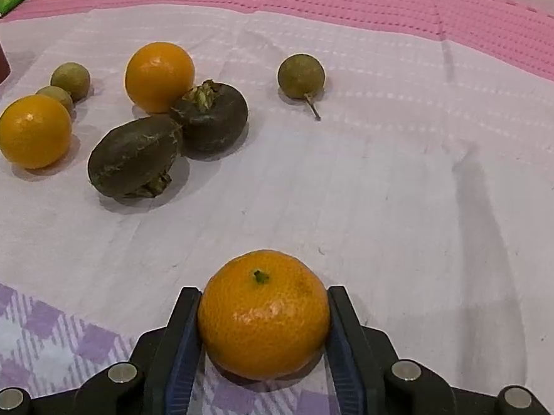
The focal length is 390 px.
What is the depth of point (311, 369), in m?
0.113
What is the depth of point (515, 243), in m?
0.137
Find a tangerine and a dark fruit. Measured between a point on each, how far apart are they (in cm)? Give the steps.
Tangerine: pixel (262, 311), depth: about 9.7 cm
Dark fruit: pixel (133, 158), depth: about 13.6 cm
Difference across the image: about 6.5 cm
Depth difference = 13.6 - 9.7 = 3.9 cm
Straight-line distance = sqrt(difference across the image^2 + depth difference^2) = sqrt(6.5^2 + 3.9^2) = 7.6 cm
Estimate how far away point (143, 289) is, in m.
0.132
